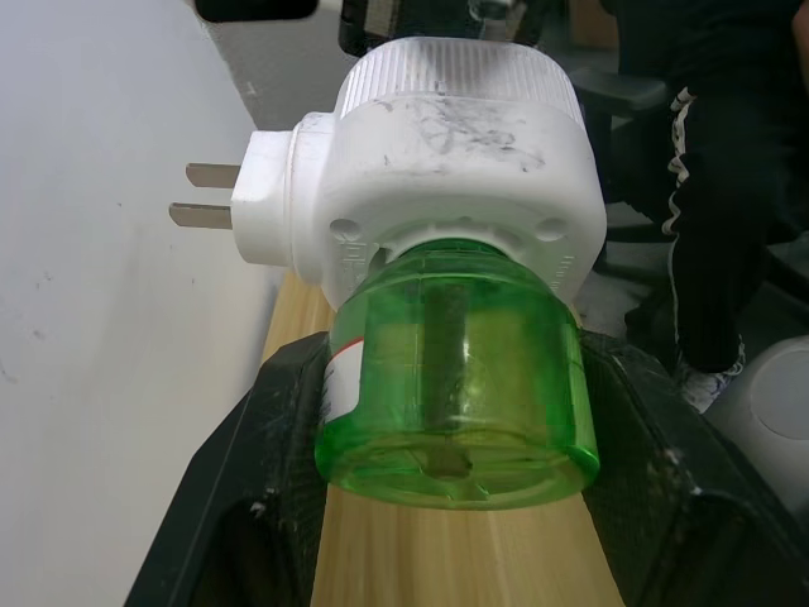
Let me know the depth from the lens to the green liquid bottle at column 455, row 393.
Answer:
Around 62 millimetres
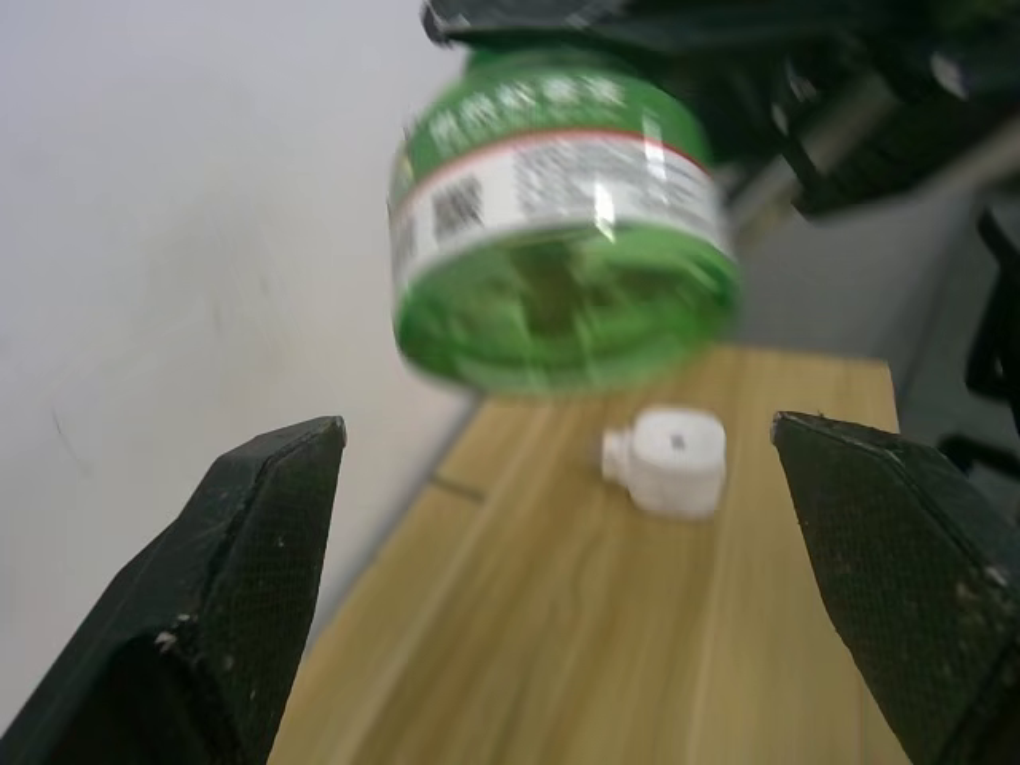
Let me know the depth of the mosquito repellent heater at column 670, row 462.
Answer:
Around 360 millimetres
